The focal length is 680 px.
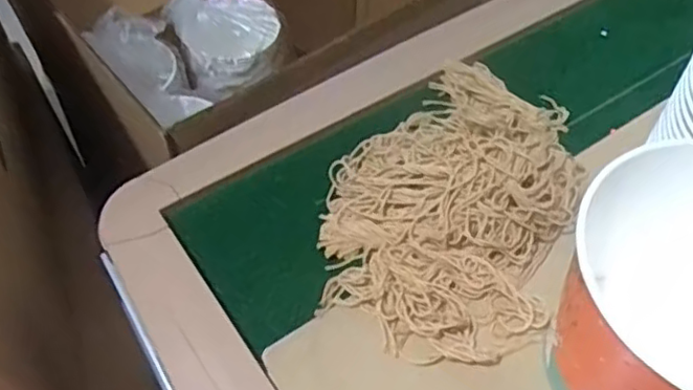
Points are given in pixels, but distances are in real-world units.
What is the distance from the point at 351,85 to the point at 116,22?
489 millimetres

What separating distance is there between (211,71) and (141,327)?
67.5cm

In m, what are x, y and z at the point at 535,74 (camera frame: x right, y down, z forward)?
(0.178, -0.113, 0.639)

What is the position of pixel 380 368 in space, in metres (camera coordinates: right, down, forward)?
(0.022, 0.114, 0.446)

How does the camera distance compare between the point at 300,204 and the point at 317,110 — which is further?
the point at 317,110

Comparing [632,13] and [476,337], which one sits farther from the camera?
[632,13]

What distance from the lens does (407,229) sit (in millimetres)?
482

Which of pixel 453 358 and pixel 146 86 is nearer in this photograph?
pixel 453 358

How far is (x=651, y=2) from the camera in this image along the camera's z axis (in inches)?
26.74

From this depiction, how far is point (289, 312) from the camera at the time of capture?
47.1cm

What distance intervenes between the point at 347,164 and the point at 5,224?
0.279 meters

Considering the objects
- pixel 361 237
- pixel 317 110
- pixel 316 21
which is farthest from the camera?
pixel 316 21

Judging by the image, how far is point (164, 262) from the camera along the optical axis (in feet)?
1.565

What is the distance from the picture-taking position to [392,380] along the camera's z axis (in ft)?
1.450

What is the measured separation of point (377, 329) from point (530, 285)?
0.115 meters

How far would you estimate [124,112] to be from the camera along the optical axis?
0.747 m

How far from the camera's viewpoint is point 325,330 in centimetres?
45.9

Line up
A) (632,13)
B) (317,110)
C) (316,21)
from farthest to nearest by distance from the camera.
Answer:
(316,21) → (632,13) → (317,110)

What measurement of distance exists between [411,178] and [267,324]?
0.477 ft

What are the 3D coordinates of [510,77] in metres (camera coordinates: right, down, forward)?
(0.152, -0.109, 0.629)

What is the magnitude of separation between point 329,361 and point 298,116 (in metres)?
0.218

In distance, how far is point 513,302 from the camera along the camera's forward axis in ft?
1.507

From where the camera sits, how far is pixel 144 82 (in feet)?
3.205
